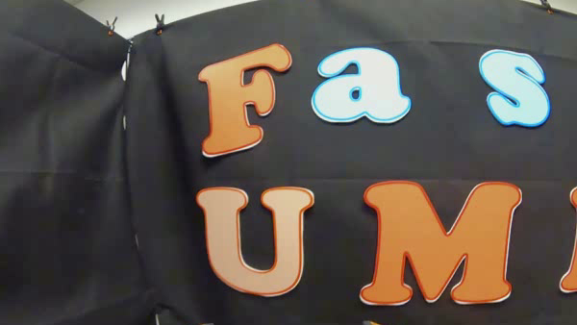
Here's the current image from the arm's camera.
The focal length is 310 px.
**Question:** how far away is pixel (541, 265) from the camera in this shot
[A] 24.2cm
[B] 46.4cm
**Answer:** [B] 46.4cm

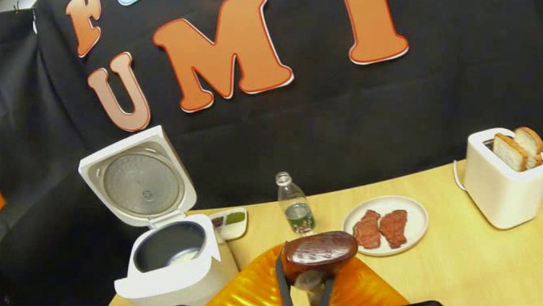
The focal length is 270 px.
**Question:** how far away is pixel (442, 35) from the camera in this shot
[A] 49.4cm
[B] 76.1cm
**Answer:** [A] 49.4cm

